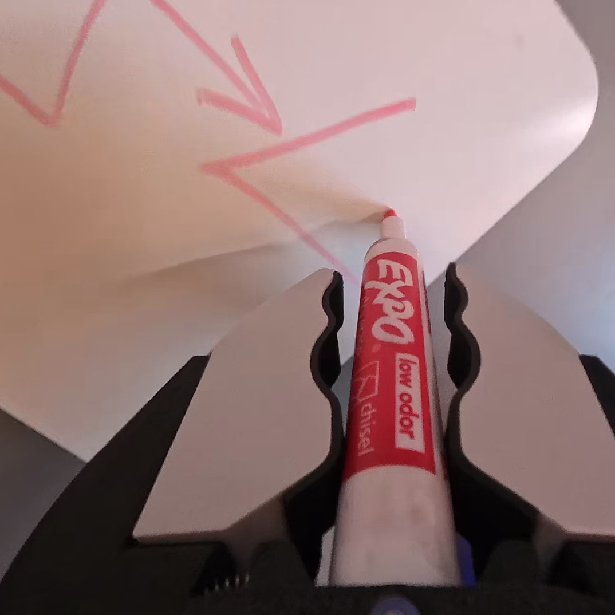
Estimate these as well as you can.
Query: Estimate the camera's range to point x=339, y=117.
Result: 14.5 centimetres
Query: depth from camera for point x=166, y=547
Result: 6.6 centimetres
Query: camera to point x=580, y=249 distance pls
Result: 15.1 centimetres
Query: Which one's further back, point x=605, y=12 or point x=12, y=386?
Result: Point x=12, y=386
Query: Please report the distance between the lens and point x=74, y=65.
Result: 15.0 centimetres
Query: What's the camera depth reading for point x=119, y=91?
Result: 15.1 centimetres
